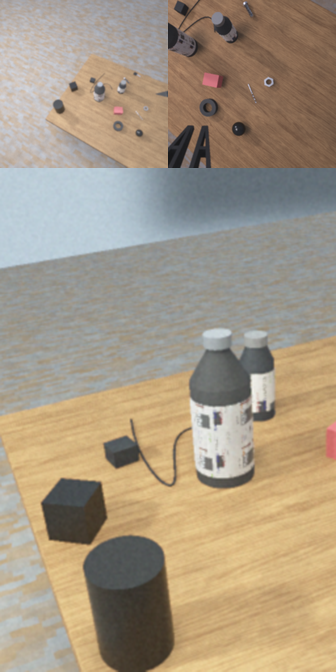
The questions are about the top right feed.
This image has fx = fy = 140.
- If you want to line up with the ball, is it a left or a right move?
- Right
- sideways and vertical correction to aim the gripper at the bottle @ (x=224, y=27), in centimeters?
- 0.2 centimeters right and 5.3 centimeters up
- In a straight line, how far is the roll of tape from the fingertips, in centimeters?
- Approx. 35.1 centimeters
